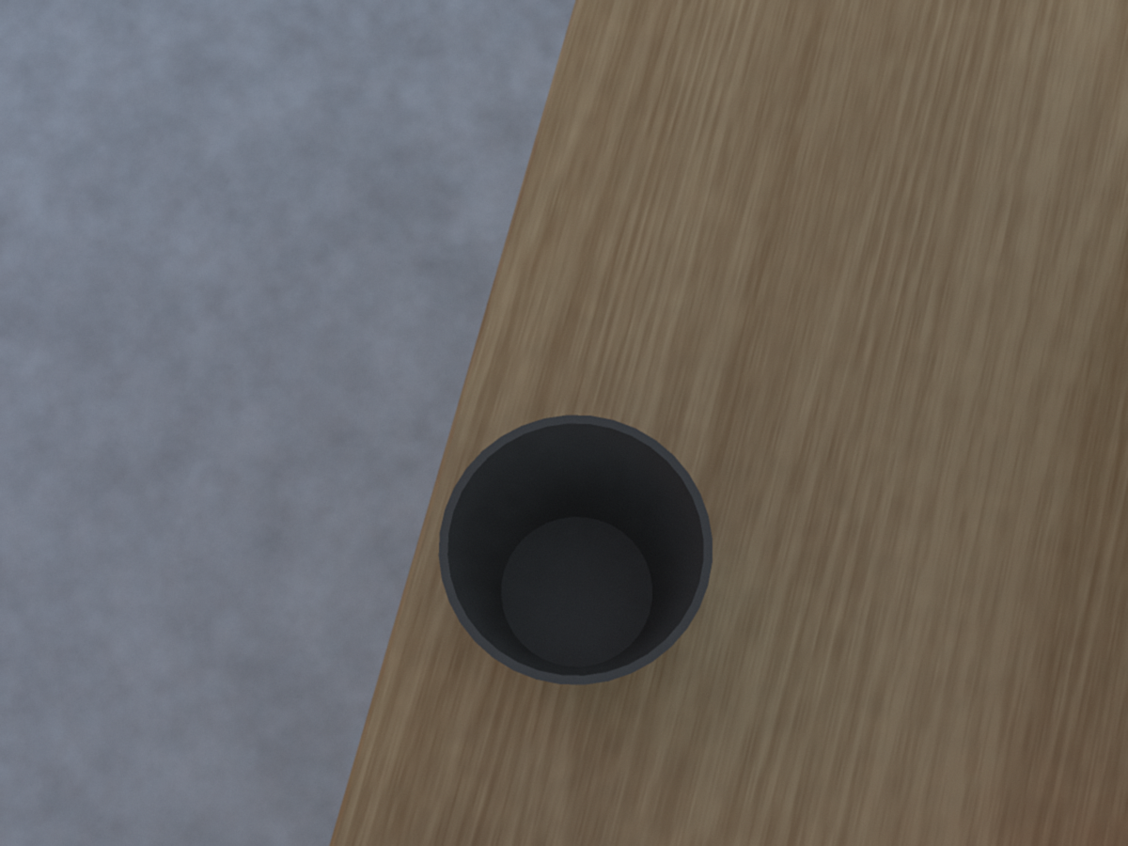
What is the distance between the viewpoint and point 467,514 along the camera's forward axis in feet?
1.975

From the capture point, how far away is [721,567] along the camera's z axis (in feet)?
2.215

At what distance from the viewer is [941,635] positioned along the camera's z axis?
667 mm

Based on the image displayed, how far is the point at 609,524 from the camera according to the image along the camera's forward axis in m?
0.675

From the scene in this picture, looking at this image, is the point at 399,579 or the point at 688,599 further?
the point at 399,579

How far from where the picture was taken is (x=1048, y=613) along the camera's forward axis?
26.34 inches

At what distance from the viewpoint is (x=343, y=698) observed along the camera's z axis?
141.3 centimetres

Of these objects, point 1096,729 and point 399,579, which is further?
point 399,579

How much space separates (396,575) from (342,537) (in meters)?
0.056

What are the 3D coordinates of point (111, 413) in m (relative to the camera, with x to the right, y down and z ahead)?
(-0.384, -0.008, 1.477)

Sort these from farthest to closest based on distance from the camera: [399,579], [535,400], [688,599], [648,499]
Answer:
[399,579] > [535,400] > [648,499] > [688,599]

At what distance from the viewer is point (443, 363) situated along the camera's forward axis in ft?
4.872

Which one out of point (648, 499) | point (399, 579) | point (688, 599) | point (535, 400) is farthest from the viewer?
point (399, 579)

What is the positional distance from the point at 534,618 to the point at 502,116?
94.3 cm

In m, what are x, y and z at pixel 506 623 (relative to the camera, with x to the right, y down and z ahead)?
(-0.022, 0.076, 0.660)

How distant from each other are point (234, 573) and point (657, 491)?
88.6 cm

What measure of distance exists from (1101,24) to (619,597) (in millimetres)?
317

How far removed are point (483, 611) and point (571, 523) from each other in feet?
0.230

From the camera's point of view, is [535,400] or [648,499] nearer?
[648,499]

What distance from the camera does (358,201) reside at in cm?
152.3

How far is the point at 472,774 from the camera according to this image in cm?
65.6

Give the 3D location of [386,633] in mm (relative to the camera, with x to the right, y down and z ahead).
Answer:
(-145, 172, 1427)

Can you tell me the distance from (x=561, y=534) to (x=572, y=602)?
0.027 m
